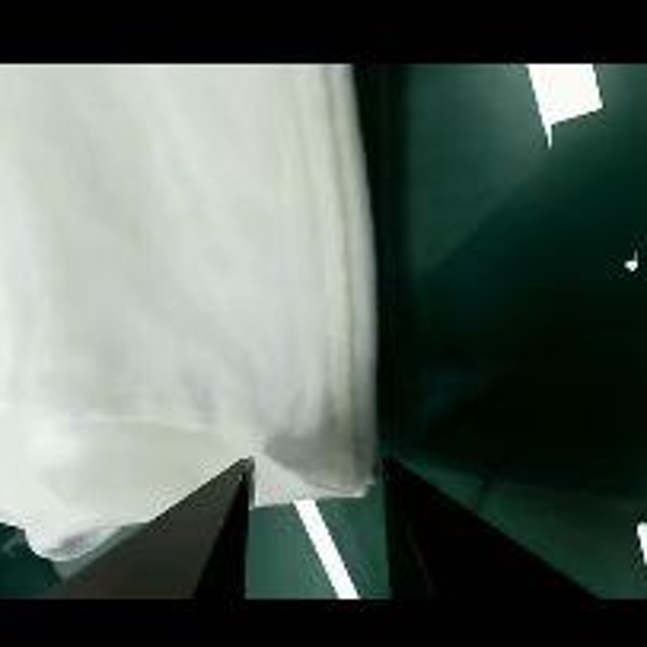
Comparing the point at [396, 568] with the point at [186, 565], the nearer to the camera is the point at [186, 565].
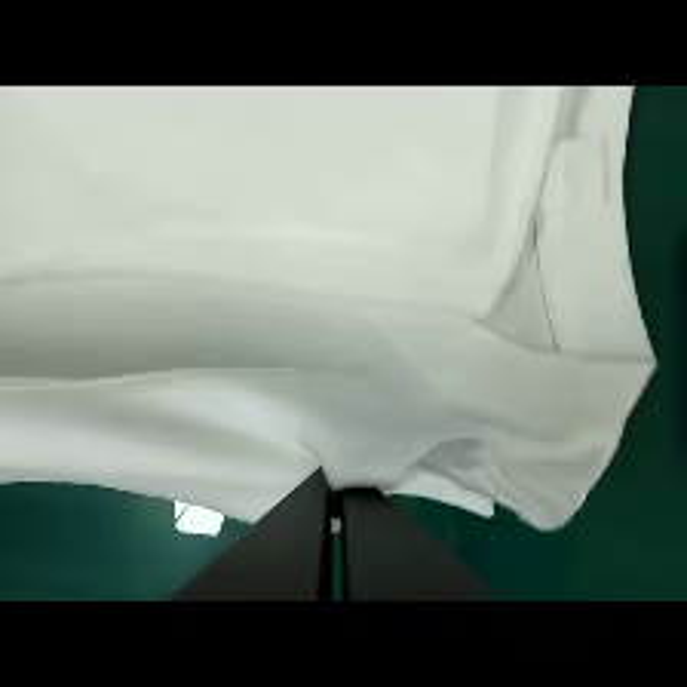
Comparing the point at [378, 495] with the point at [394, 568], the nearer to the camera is the point at [394, 568].
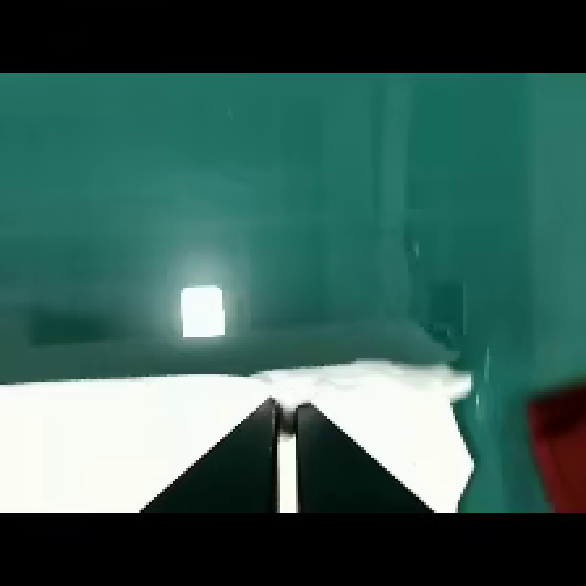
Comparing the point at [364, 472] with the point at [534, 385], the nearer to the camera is the point at [364, 472].
